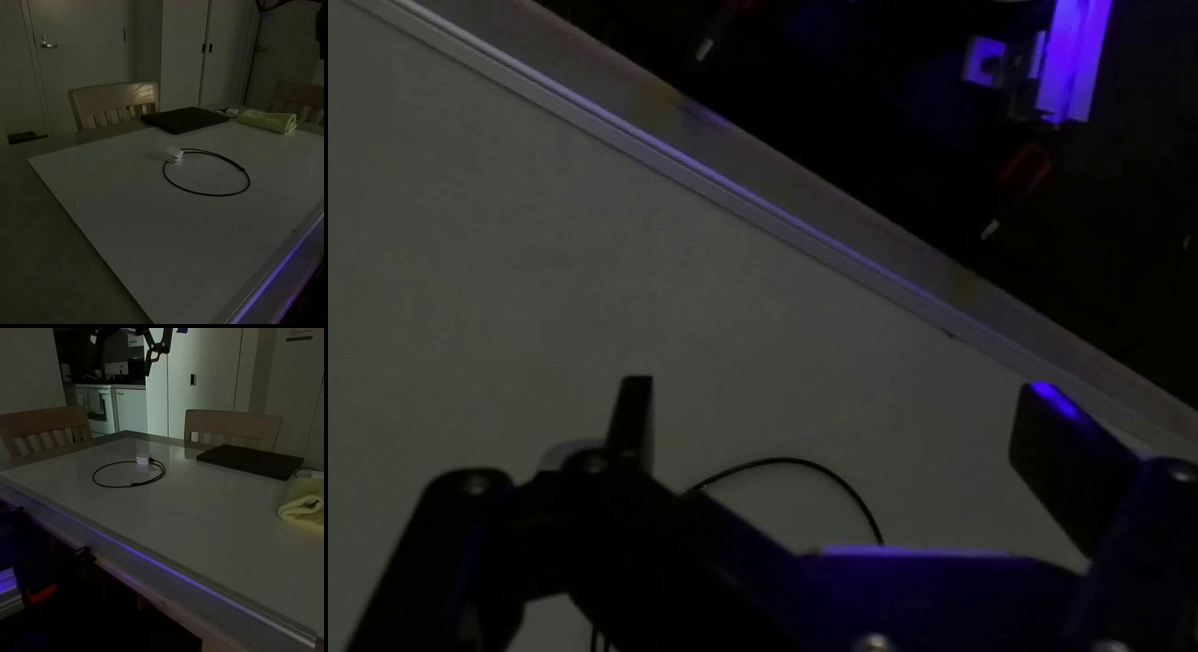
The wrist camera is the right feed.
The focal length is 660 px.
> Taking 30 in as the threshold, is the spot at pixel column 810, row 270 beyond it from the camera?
No
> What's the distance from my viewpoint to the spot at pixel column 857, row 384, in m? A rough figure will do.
0.49 m, roughly.
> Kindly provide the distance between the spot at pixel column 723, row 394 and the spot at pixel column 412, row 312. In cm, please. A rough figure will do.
Best guess: 20 cm.
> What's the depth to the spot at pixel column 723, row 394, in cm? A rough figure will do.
About 46 cm from the camera.
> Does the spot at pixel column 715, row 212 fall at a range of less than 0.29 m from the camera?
No
